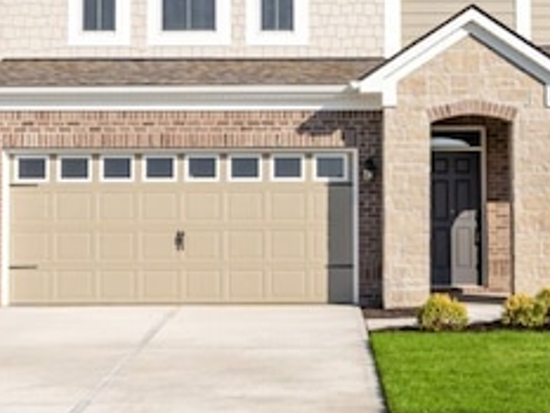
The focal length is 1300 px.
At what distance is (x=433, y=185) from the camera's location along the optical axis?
22.3m

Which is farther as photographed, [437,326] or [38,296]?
[38,296]

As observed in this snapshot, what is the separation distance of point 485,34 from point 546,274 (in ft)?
12.5

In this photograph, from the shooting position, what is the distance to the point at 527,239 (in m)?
20.0

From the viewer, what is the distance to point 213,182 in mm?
20890

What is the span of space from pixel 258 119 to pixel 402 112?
2318mm

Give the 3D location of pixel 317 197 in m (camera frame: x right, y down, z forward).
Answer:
(0.68, -0.16, 20.81)

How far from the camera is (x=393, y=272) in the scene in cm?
2002

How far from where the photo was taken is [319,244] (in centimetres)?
2080

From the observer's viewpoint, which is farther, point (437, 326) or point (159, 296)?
point (159, 296)

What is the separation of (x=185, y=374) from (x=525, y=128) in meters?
8.37

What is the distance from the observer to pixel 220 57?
21.7 metres

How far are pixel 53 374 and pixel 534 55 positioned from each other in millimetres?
9636

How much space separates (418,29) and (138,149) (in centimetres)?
524

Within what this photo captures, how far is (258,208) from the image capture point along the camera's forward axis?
68.4 ft

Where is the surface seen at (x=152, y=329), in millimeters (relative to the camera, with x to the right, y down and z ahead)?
(-1647, 1640, 17690)

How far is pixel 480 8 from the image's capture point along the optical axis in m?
21.5

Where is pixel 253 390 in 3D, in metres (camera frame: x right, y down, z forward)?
(-0.20, 1.76, 12.68)

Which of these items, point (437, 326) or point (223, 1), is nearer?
point (437, 326)

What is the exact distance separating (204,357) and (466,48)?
750cm

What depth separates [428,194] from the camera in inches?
785
